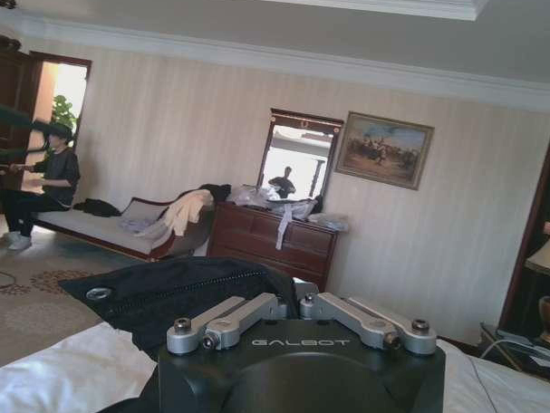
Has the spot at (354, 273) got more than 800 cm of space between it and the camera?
No.
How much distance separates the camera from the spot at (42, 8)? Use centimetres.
398.1 cm.
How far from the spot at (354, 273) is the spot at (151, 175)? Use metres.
2.511 m.
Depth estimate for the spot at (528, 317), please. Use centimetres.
308.3 cm.
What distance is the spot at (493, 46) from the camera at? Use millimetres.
2685 mm.
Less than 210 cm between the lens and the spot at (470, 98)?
No.
